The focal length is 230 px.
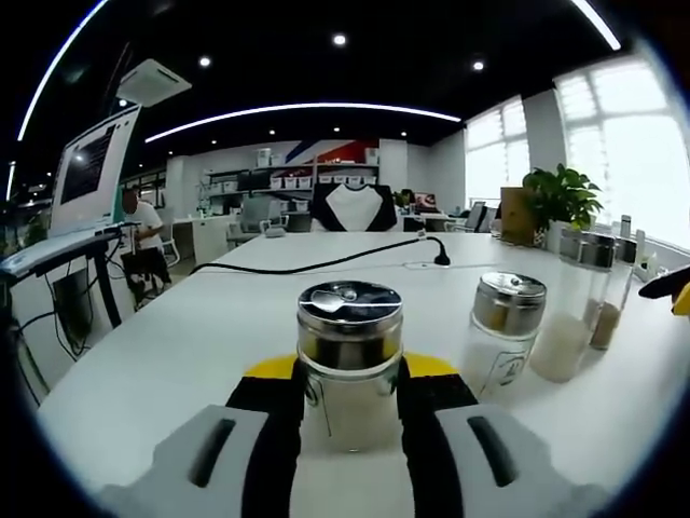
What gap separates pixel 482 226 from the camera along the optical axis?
5.745 feet

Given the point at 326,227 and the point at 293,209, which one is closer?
the point at 326,227

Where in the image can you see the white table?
(162,356)

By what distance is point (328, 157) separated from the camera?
15.794 feet

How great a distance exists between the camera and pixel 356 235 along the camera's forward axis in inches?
35.90

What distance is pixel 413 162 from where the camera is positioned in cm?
489.8

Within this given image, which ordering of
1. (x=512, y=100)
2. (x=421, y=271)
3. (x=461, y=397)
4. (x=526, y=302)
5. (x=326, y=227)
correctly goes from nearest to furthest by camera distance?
(x=461, y=397), (x=526, y=302), (x=421, y=271), (x=326, y=227), (x=512, y=100)

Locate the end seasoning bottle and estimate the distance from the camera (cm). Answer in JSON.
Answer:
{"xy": [348, 362], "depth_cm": 7.4}

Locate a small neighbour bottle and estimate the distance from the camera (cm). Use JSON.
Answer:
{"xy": [501, 329], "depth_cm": 9.1}

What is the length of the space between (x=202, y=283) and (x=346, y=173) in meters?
4.80

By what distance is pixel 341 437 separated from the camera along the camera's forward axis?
8.9 centimetres

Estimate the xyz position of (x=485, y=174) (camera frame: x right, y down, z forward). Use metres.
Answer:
(2.225, -1.375, 3.145)

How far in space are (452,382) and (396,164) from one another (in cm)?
526.9

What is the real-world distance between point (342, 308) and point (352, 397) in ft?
0.13

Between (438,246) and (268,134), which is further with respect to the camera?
(268,134)

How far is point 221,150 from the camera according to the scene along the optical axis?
4468 millimetres

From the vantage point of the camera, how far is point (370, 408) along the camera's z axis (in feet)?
0.28

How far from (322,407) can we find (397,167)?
525.6cm

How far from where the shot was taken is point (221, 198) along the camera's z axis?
4.57 meters

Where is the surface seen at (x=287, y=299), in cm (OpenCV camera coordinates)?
(-8.8, 5.8, 29.4)
